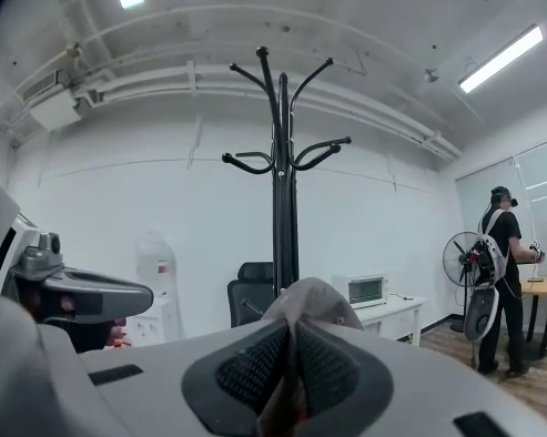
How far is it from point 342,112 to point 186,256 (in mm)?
2323

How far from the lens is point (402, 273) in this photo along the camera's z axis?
5.947 ft

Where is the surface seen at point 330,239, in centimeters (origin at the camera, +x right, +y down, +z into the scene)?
(61.5, 21.9, 175.4)

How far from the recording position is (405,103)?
212.9 centimetres

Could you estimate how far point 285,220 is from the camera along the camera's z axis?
35.4 centimetres

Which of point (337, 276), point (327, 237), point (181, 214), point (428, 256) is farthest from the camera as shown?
point (428, 256)

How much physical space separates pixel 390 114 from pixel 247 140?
178.7 centimetres

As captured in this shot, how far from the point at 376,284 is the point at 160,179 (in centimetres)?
229.2

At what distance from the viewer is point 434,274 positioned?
6.268 feet

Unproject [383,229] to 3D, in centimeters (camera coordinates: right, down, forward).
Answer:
(141.8, 11.4, 191.3)

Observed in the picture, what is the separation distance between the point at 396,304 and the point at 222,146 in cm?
235.2

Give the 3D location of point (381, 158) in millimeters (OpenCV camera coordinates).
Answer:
(1610, -963, 2222)

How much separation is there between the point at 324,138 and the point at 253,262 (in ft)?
5.94

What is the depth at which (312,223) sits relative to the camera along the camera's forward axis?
176.1 cm

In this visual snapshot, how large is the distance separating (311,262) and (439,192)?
3079 mm

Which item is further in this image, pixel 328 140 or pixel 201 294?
pixel 328 140

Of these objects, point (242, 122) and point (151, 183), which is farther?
point (242, 122)

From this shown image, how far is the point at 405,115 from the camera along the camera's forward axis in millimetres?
1704

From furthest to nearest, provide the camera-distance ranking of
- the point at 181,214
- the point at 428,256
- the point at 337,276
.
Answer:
the point at 428,256 → the point at 181,214 → the point at 337,276

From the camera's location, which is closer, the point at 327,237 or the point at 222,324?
the point at 222,324

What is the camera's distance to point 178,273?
1428mm

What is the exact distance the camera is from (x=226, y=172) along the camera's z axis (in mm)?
1739

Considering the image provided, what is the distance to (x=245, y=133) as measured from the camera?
6.234 ft
